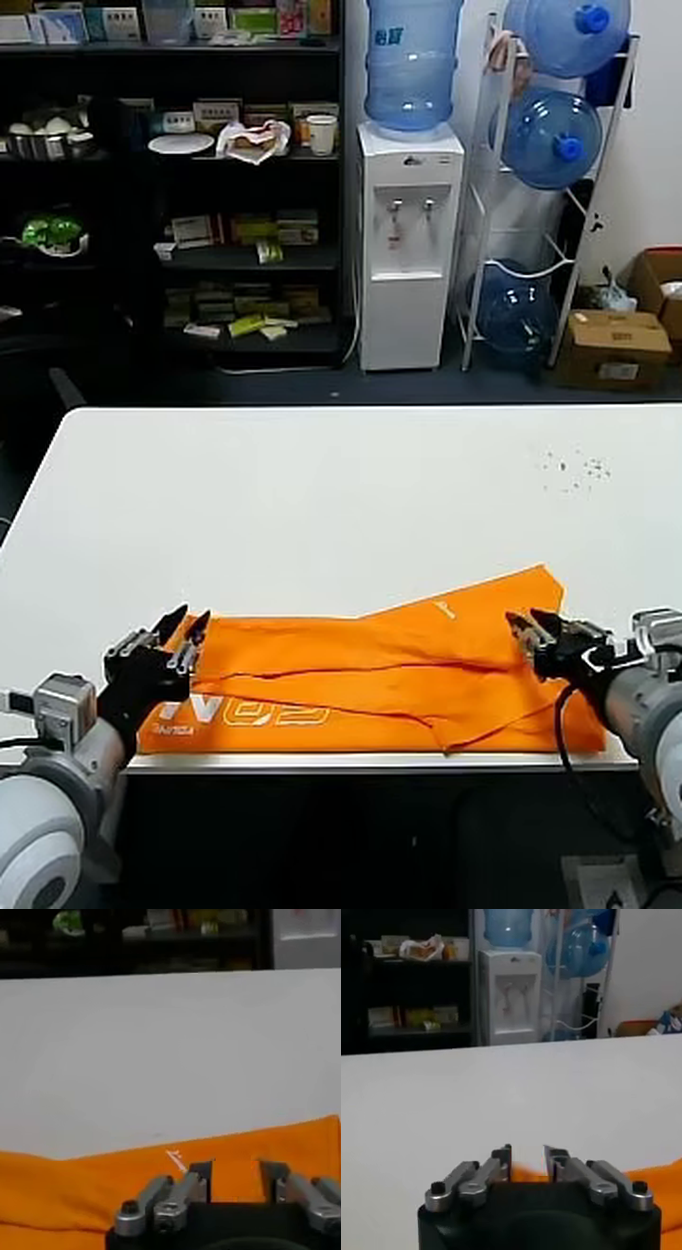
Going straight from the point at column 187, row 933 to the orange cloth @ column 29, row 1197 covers 1.70 m.
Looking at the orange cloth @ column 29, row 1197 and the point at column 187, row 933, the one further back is the point at column 187, row 933.
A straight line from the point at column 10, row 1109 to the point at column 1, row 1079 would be 0.07 m long.
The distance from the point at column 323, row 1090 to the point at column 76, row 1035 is 0.38 m.
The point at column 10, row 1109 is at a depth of 0.47 m.
